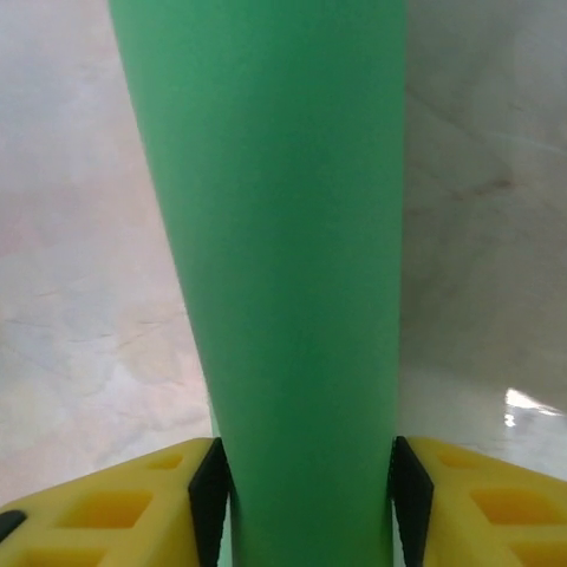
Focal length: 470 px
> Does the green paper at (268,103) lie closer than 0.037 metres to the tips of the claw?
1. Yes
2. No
2.
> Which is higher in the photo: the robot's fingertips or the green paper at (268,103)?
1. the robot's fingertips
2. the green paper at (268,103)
2.
